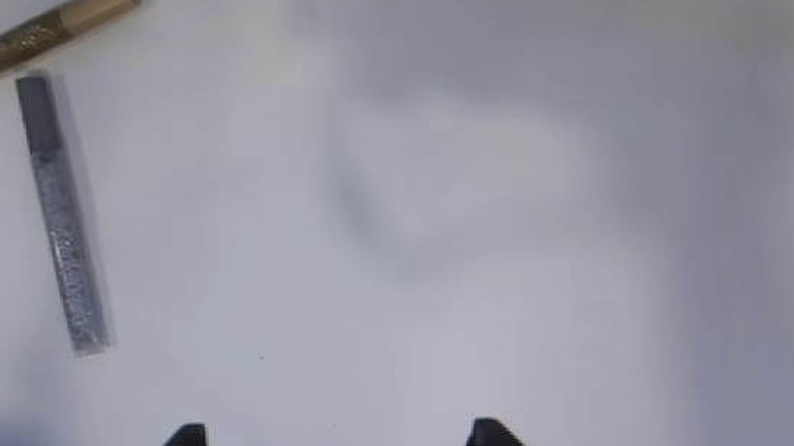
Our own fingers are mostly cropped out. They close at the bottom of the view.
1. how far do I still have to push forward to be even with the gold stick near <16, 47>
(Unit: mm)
Looks like 244 mm.
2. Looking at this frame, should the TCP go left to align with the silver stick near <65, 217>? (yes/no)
yes
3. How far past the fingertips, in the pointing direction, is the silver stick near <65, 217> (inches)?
The silver stick near <65, 217> is 8.8 in ahead.
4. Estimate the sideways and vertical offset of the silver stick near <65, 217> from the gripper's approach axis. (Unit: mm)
Move the gripper 121 mm to the left and 34 mm down.
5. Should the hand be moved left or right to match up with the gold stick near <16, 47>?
Confirmed: left.
